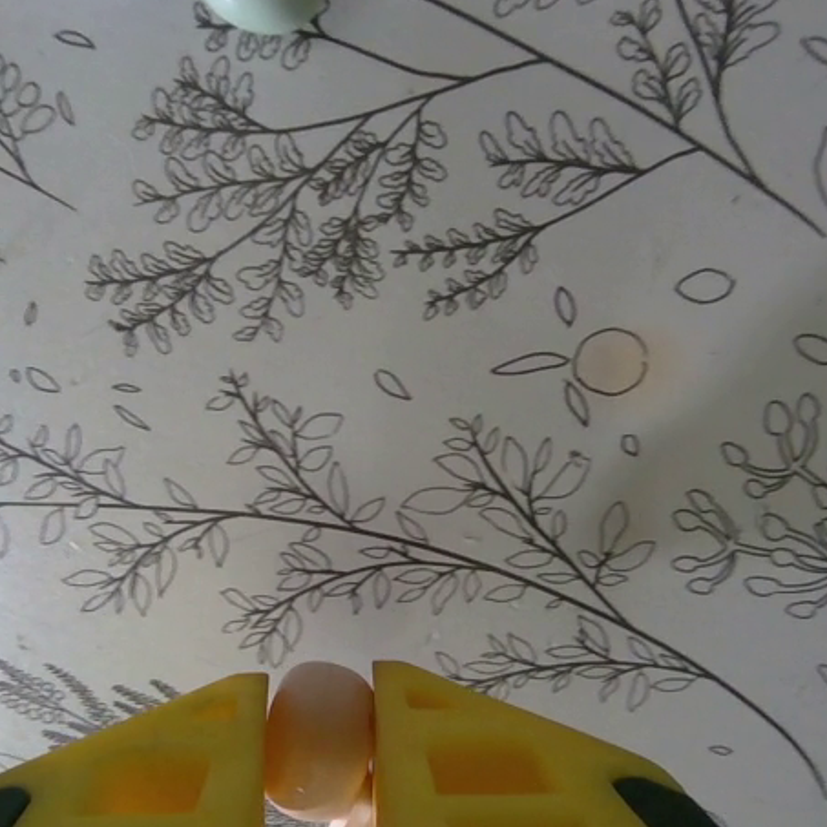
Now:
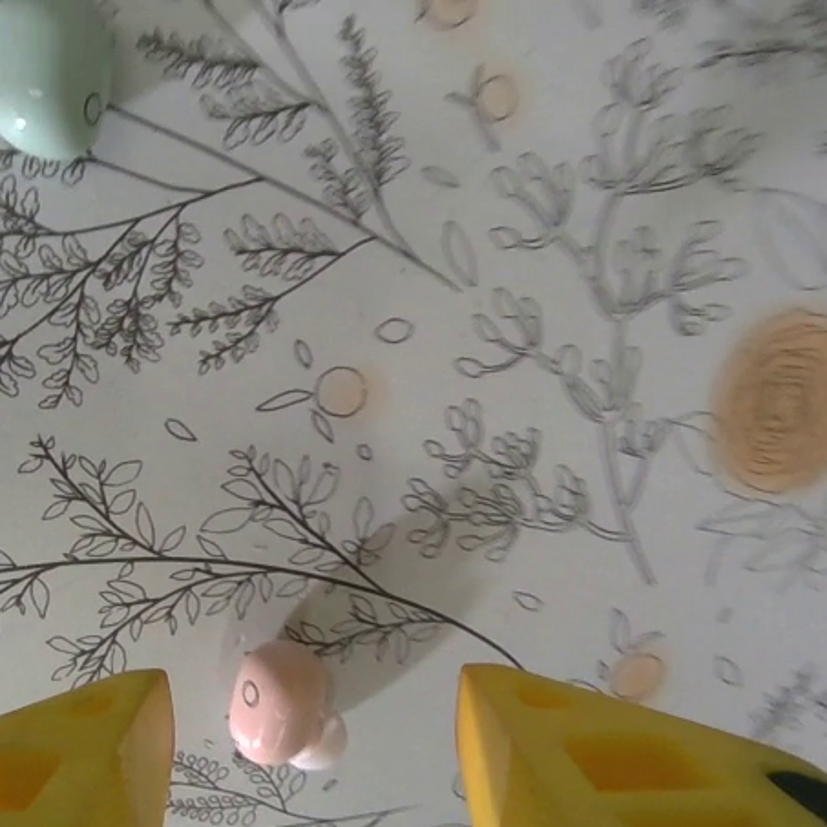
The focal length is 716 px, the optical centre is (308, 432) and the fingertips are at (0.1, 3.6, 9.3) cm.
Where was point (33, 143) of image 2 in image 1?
[248, 14]
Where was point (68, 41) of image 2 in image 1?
out of view
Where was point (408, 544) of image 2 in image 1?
[670, 572]
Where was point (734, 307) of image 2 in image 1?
out of view
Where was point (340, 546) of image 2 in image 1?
[575, 556]
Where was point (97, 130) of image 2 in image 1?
out of view
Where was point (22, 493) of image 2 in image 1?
[209, 432]
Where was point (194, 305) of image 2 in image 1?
[427, 231]
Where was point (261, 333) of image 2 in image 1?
[512, 273]
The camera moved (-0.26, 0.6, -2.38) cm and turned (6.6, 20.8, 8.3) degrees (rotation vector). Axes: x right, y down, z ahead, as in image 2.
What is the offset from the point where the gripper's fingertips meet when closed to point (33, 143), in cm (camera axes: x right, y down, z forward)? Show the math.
Same point in image 1: (248, 14)
Lens distortion: small
With the camera's turn undone = (248, 14) rotated by (-6.6, -20.8, -8.3) degrees = (-82, 110)
Disparity in x = -82 − 33 = -115 px
Pixels from centre = -82 − 308 = -390 px
Depth = (focal length × move right − pixels from centre × move ahead) / disparity = (716 × (-0.26) − (-390) × (-2.38)) / (-115) = (-186.16 − 928.2) / (-115) = -1114.36 / (-115) = 9.7 cm
Right of the camera = (x − centre x) × depth / focal length = (33 − 308) × 9.7 / 716 = -3.7 cm
Down from the camera = (y − centre y) × depth / focal length = (143 − 432) × 9.7 / 716 = -3.9 cm
From the fingertips = (right, down, depth) − fingertips = (-3.7, -3.9, 9.7) − (0.1, 3.6, 9.3) = (-3.8, -7.5, 0.4) cm
Between the fingers? no
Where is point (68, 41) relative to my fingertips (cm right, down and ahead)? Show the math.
Same point in image 1: out of view, so can't triangulate
Depth ≈ 9.1 cm
Right of the camera = (x − centre x) × depth / focal length = (68 − 308) × 9.1 / 716 = -3.1 cm
Down from the camera = (y − centre y) × depth / focal length = (41 − 432) × 9.1 / 716 = -5.0 cm
From the fingertips = (right, down, depth) − fingertips = (-3.1, -5.0, 9.1) − (0.1, 3.6, 9.3) = (-3.2, -8.6, -0.2) cm
Between the fingers? no
